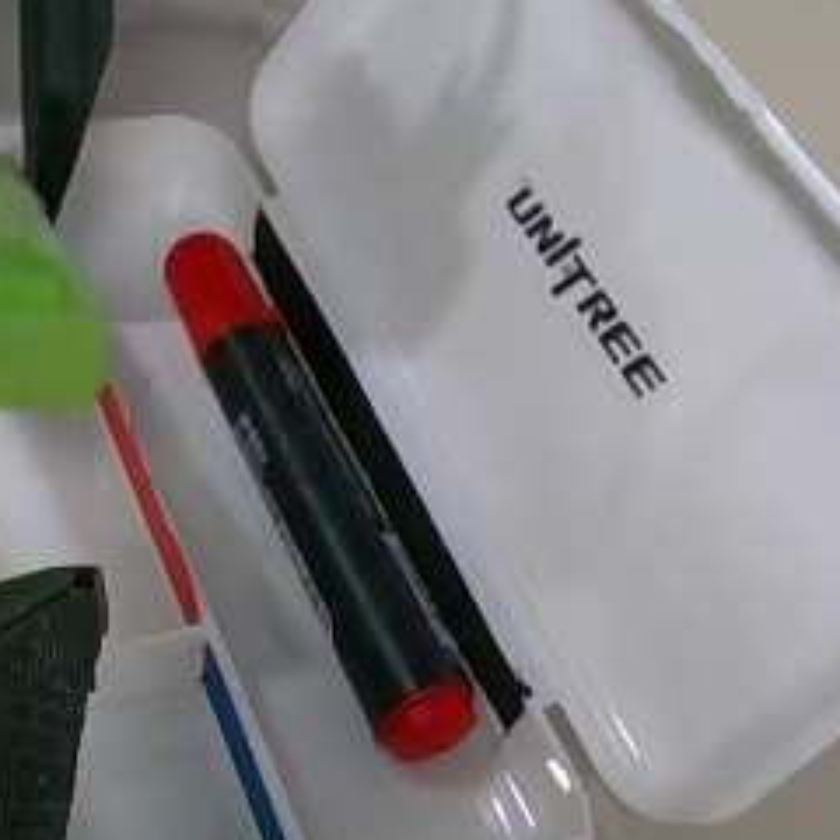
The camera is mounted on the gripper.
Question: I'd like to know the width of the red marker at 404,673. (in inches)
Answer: Roughly 0.7 inches

